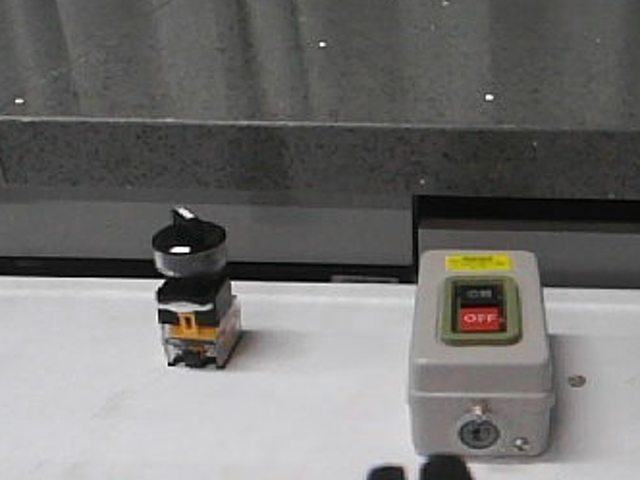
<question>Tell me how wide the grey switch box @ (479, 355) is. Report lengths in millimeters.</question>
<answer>It measures about 58 mm.</answer>
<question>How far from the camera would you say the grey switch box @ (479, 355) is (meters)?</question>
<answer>0.383 m, roughly.</answer>
